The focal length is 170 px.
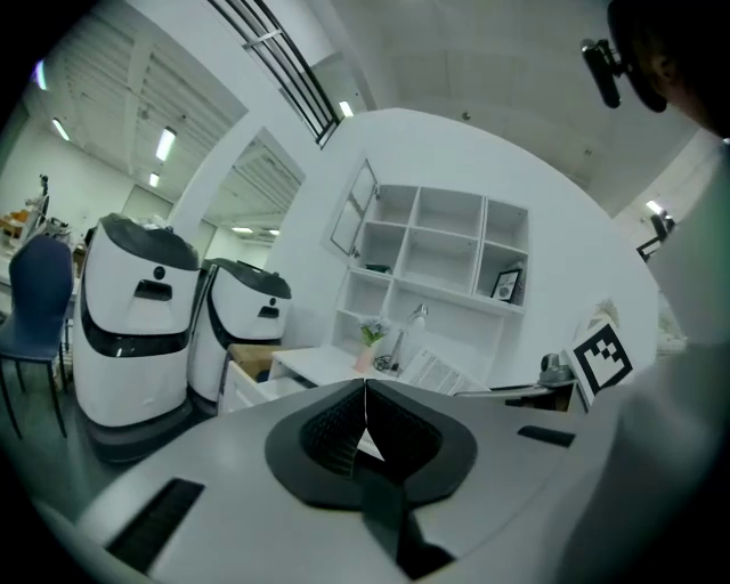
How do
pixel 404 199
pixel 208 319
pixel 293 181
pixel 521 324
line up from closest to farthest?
pixel 521 324
pixel 208 319
pixel 404 199
pixel 293 181

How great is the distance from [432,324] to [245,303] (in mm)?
1083

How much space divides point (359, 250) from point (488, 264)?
787 millimetres

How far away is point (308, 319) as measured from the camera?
4.304 feet

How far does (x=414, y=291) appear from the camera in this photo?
1.017 m

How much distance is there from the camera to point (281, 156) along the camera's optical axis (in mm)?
1484

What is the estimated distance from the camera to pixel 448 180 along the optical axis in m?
1.118

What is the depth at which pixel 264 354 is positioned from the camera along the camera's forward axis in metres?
0.741

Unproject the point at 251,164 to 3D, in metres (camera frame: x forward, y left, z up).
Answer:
(1.929, 1.652, 1.923)

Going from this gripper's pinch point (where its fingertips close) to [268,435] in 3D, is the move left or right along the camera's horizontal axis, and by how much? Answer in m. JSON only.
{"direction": "left", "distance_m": 0.043}

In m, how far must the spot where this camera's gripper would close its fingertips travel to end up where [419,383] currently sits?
0.114

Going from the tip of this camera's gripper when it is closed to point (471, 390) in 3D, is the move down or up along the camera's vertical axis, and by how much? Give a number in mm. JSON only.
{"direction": "down", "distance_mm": 57}

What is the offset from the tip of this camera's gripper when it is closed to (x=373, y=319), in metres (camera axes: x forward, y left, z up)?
(0.593, -0.035, -0.052)

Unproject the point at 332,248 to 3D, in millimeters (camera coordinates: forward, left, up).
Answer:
(804, 147, 222)

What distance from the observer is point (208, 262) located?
0.891 metres

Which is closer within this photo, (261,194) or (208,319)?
(208,319)

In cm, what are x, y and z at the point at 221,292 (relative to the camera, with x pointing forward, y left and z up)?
(79.7, 77.9, 1.0)

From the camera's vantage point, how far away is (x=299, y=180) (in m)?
1.861

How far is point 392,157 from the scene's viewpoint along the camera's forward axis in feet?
4.449

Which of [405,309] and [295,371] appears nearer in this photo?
[295,371]

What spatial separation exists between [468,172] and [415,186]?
0.590m

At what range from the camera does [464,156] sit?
43.73 inches

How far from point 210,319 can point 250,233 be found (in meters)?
4.879

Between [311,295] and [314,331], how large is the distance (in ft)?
0.927

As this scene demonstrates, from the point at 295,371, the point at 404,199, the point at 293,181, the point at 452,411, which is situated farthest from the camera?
the point at 293,181

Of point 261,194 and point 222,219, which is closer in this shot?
point 261,194

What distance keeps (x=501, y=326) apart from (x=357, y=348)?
90.1 centimetres
